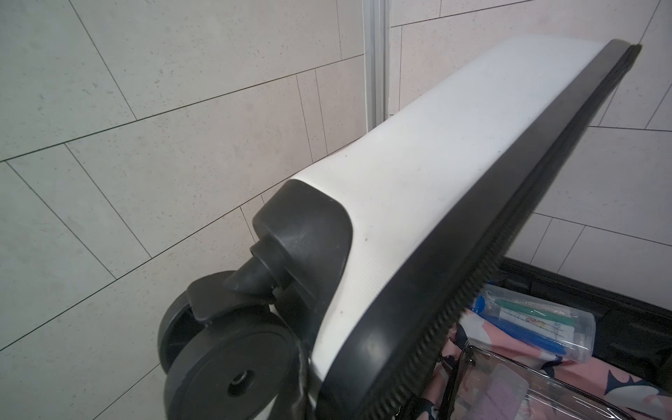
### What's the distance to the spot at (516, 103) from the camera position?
around 13.1 centimeters

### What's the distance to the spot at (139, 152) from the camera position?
around 26.0 centimeters

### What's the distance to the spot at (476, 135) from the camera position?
around 12.0 centimeters

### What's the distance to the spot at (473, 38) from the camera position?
around 36.9 centimeters

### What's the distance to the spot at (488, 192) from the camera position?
around 9.9 centimeters

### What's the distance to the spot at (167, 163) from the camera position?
around 28.2 centimeters

